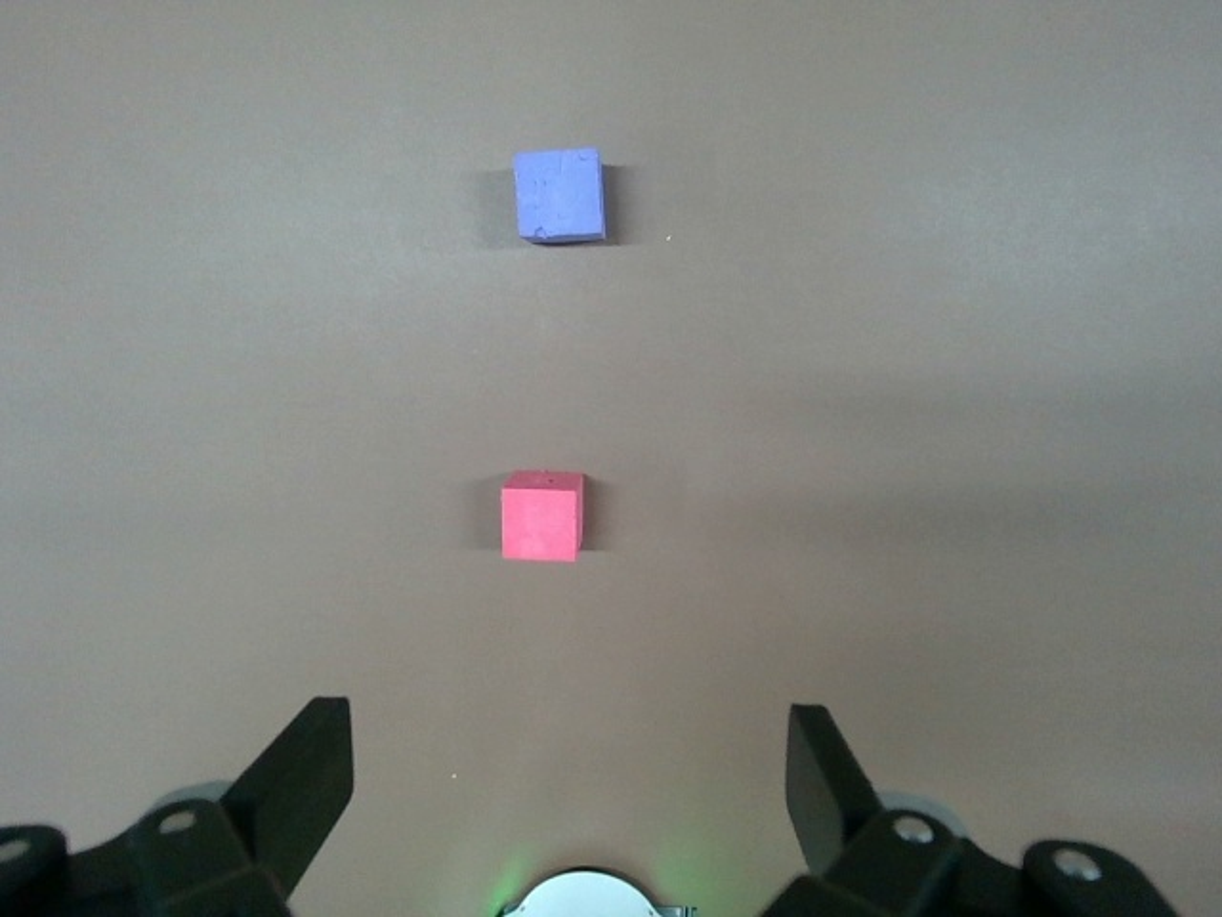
> Edge to edge, how wide is the pinkish-red cube? A rough figure will do.
62mm
